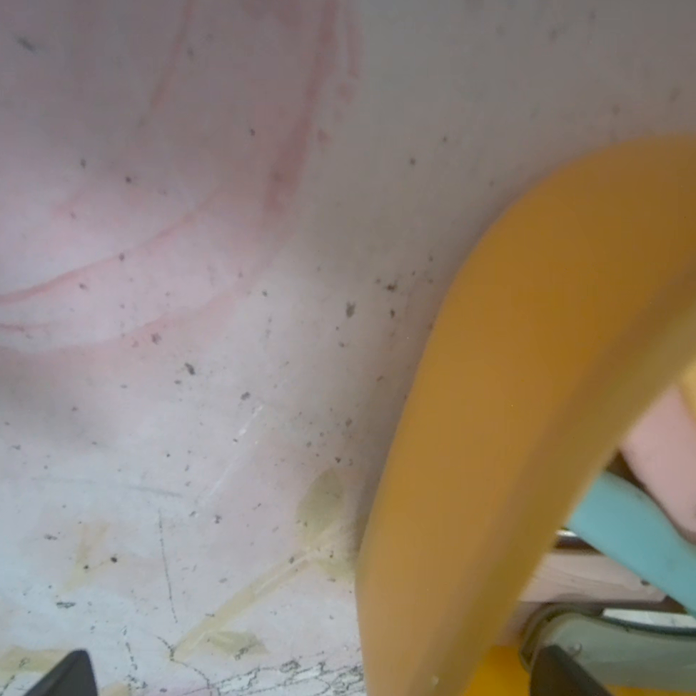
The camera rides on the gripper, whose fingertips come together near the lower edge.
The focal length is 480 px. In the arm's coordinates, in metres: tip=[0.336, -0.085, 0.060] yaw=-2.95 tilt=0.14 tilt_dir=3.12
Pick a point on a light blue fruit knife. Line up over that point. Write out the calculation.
Light blue fruit knife: at (617, 521)
Going straight down, the gripper lands at: (296, 518)
Gap right in the picture ~ 0.083 m
Gap up in the picture ~ 0.005 m
Picture right, in the arm's axes = (cos(yaw), sin(yaw)) = (cos(-2.95), sin(-2.95)) = (-0.982, -0.190)
Picture up, in the arm's axes = (-sin(yaw), cos(yaw)) = (0.190, -0.982)
Move = gap right * picture right + gap up * picture up = 0.083 * (-0.982, -0.190) + 0.005 * (0.190, -0.982) = (-0.081, -0.021) m
Goal = tip + move = (0.336, -0.085) + (-0.081, -0.021) = (0.255, -0.106) m
Distance to move = sqrt((-0.081)**2 + (-0.021)**2) = 0.084 m
Lined up already (within 0.02 m)? 0.084 >= 0.02, so no
